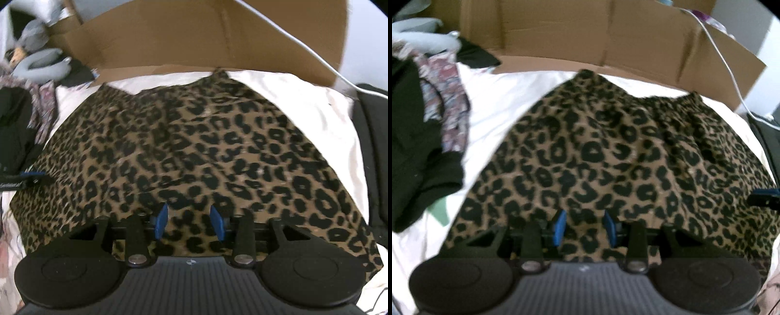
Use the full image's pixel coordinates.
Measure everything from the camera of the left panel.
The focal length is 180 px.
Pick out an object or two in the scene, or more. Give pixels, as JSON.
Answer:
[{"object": "grey plush toy", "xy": [36, 63]}]

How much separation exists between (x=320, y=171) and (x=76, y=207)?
32.7 cm

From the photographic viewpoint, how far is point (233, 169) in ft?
0.70

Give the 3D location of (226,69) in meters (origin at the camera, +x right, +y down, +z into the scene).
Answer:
(0.076, -0.218, 0.362)

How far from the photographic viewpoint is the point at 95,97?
340 mm

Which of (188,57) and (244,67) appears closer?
(244,67)

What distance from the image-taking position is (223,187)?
193mm

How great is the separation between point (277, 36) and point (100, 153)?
36.6 centimetres

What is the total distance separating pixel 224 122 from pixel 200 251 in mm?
163

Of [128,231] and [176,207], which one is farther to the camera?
[176,207]

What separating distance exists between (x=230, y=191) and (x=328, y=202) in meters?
0.11

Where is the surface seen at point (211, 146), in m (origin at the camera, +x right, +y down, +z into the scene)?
(0.025, -0.025, 0.229)

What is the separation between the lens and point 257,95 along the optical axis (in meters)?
0.25

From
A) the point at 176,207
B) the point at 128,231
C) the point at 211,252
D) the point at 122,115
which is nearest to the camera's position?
the point at 128,231

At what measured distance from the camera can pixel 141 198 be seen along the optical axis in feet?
0.69

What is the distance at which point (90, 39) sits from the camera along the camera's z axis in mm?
458

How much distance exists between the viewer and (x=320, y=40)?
19.8 cm

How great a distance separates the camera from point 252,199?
18.7 centimetres
